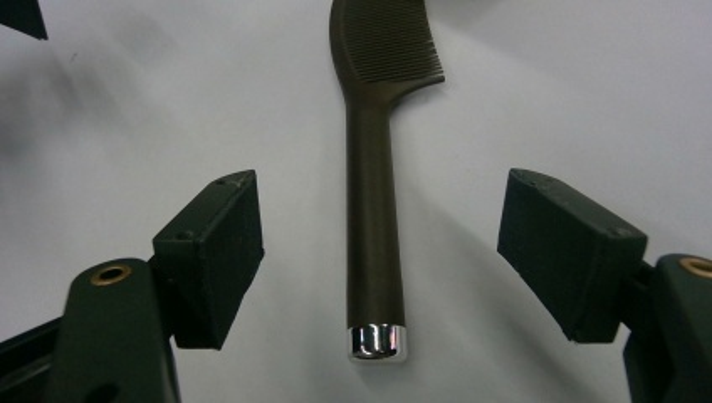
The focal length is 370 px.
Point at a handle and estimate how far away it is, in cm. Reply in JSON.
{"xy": [375, 293], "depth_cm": 11.5}
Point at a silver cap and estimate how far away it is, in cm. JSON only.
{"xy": [376, 340], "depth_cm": 10.9}
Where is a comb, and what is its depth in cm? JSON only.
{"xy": [383, 54], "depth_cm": 17.6}
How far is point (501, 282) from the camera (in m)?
0.124
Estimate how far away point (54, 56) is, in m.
0.286
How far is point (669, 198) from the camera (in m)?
0.120
